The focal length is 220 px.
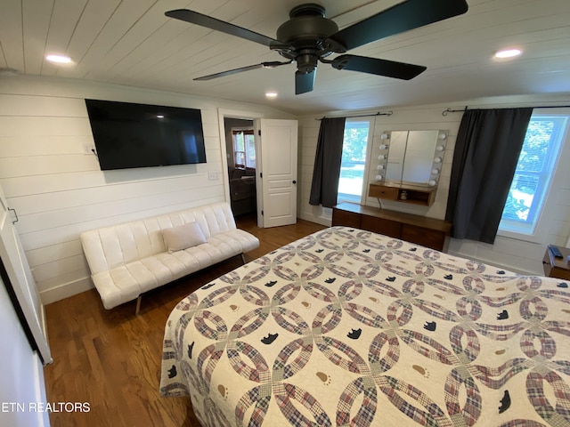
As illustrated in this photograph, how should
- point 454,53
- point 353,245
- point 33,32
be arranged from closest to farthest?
1. point 33,32
2. point 454,53
3. point 353,245

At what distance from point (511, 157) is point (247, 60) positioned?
2.98 metres

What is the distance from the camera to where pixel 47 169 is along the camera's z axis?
2084 mm

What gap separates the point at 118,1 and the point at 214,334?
1.52 metres

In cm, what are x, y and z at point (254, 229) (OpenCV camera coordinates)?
(-57, 31, 416)

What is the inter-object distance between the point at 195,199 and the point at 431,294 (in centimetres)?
293

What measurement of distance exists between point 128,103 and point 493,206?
4315 millimetres

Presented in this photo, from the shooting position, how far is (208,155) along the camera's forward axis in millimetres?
3215

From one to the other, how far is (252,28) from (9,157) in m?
2.36

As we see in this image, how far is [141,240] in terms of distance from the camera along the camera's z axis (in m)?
2.51

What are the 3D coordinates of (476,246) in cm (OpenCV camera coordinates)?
(251, 44, 293)

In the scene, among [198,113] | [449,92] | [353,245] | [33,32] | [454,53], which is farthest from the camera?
[198,113]

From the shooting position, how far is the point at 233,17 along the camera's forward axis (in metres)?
1.08

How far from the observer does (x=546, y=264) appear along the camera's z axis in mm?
2045

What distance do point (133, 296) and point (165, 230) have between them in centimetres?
80

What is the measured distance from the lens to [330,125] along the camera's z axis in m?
3.89

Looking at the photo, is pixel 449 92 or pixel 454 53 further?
pixel 449 92

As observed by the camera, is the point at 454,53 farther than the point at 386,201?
No

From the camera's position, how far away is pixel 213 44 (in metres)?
1.37

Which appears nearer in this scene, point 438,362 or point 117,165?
point 438,362

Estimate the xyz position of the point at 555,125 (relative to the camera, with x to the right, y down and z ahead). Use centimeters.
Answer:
(286, -93, 236)

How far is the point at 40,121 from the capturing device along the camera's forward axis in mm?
2004

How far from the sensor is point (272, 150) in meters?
3.95
